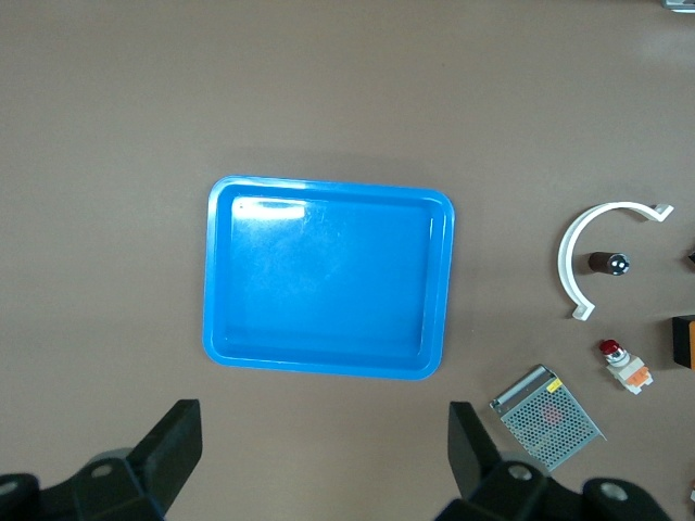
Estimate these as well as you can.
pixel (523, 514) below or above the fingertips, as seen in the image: Below.
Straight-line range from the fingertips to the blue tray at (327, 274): 44.6 cm.
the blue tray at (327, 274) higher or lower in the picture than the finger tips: Higher.
